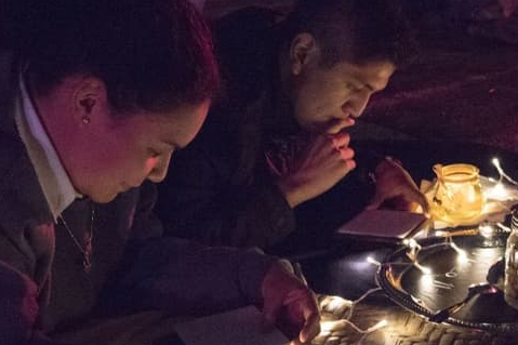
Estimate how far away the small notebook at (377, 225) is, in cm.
255.9
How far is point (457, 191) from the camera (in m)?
2.688
